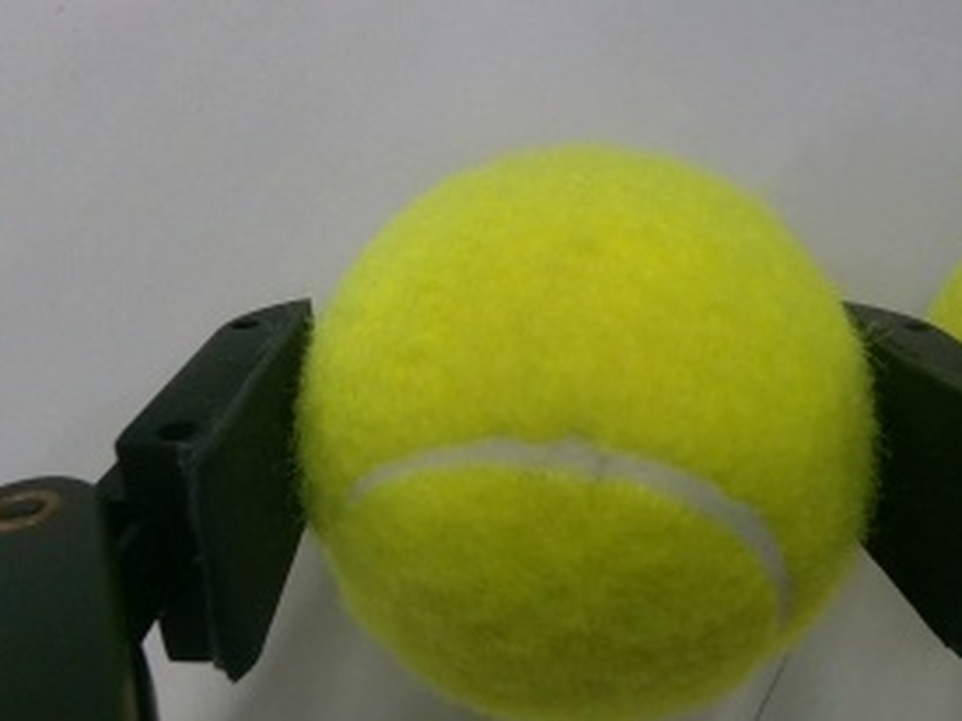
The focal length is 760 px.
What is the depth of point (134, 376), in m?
0.118
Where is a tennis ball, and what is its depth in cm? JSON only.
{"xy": [585, 393], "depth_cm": 7.2}
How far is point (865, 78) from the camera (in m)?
0.151
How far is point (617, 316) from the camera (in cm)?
7.4
